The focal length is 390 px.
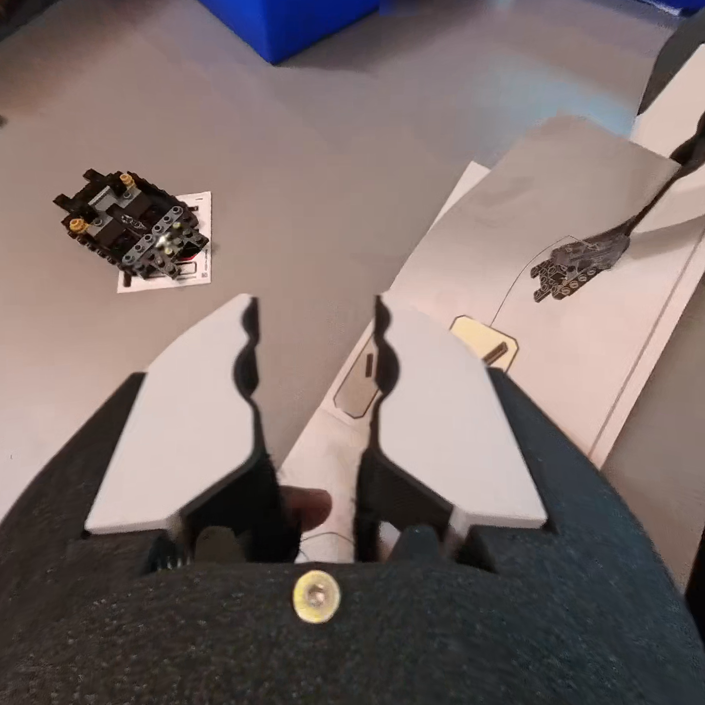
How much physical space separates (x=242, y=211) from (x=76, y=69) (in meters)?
0.188

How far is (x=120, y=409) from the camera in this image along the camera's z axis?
8.0 centimetres

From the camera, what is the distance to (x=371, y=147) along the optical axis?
0.258 m

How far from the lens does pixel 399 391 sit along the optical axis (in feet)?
0.291

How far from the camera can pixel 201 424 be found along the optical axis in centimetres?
7.8

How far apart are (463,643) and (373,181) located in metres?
0.247

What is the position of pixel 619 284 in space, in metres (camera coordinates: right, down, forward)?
(0.147, -0.040, 0.232)

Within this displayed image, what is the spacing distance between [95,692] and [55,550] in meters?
0.023

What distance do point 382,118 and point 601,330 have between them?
0.635 ft

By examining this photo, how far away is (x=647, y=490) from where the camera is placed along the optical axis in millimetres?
203

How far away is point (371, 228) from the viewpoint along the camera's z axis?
0.777 feet

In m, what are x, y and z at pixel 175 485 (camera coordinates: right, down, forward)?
(-0.031, 0.023, 0.067)

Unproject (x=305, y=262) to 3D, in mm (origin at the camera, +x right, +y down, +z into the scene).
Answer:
(-29, -55, 226)

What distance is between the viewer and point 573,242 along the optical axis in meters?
0.201

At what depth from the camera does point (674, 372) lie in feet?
0.731

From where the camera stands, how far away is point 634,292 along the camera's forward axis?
0.231 meters

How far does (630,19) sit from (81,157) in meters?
0.437

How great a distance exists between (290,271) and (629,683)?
0.672 ft
